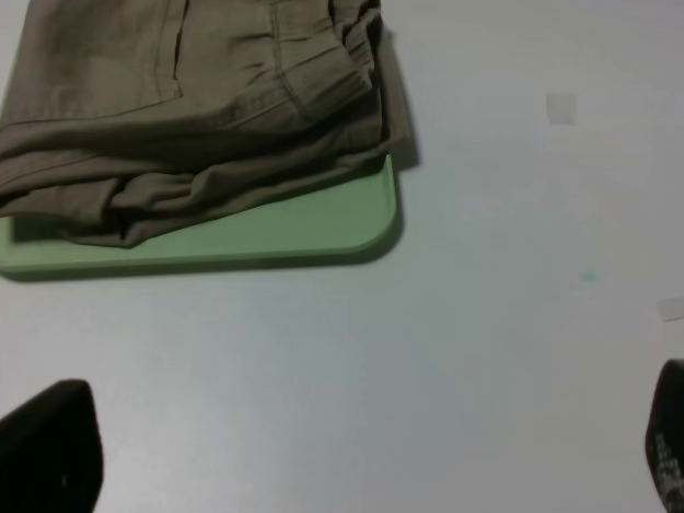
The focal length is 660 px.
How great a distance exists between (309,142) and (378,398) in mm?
162

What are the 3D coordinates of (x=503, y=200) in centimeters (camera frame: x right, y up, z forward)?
(10.3, 3.6, 42.5)

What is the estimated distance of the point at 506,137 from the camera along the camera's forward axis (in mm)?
452

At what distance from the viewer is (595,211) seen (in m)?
0.42

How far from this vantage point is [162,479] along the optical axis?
1.113 ft

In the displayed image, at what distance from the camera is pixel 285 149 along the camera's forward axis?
1.357 ft

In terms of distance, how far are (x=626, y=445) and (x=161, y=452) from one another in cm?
23.8

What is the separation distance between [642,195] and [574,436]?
0.17 m

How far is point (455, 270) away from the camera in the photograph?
399 mm

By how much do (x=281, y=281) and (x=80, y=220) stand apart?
123 mm

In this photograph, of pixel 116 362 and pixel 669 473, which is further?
pixel 116 362

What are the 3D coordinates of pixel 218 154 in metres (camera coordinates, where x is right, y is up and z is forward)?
(-0.076, 0.063, 0.410)

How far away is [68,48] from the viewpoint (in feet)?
1.43

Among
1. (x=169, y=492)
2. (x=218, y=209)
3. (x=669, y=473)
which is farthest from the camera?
(x=218, y=209)

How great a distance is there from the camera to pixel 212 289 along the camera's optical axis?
1.297 feet

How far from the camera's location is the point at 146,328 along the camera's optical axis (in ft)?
1.26

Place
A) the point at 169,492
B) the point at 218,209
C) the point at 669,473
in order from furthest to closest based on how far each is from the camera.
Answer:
1. the point at 218,209
2. the point at 169,492
3. the point at 669,473

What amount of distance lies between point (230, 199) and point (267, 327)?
0.296ft

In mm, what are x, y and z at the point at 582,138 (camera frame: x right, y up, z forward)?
(161, 79, 450)

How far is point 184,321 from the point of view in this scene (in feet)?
1.26

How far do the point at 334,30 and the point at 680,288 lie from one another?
0.27 metres

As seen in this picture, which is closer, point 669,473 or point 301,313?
point 669,473

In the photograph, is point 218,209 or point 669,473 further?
point 218,209
